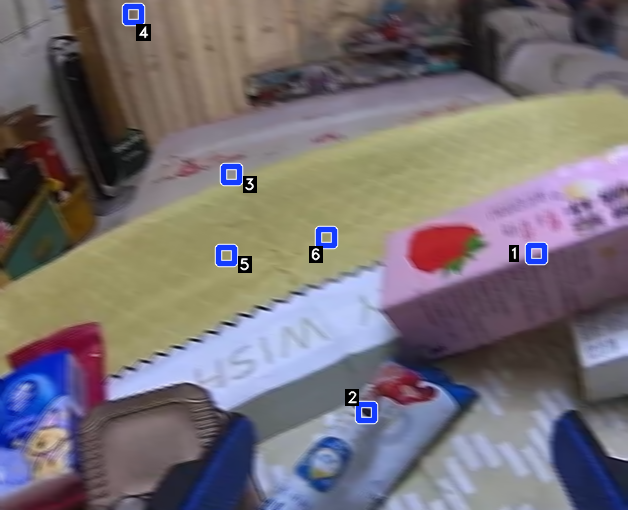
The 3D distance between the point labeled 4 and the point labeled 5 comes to 260.3 centimetres.
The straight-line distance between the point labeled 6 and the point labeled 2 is 13.1 centimetres.
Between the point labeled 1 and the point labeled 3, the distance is 159.4 centimetres.
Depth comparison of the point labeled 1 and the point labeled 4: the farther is the point labeled 4.
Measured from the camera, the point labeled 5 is 25.2 centimetres away.
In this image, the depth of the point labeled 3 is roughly 164.5 centimetres.
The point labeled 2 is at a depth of 13.8 centimetres.
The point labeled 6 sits 25.2 centimetres from the camera.
